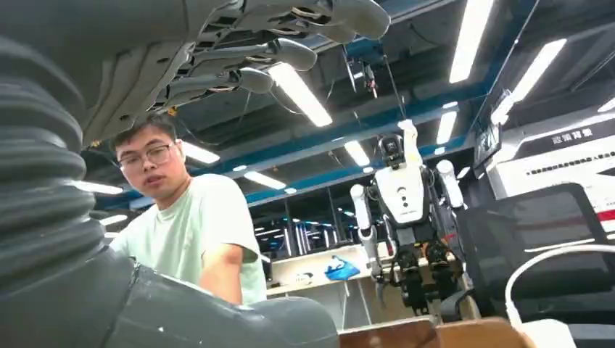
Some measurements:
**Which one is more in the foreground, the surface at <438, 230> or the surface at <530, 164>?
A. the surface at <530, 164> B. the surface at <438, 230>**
B

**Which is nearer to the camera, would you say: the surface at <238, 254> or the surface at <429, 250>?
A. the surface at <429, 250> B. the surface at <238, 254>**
B

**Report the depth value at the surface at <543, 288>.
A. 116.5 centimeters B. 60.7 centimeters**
A

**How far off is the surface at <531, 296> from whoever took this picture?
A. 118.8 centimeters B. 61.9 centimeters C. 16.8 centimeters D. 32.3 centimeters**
A

